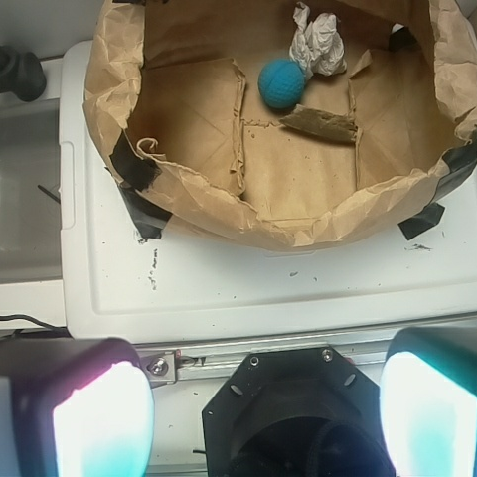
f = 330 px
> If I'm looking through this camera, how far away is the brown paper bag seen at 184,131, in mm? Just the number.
299
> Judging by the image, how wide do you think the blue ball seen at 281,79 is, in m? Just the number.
0.039
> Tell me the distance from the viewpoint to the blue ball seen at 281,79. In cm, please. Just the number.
26.6
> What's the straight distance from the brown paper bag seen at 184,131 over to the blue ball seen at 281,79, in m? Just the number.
0.098
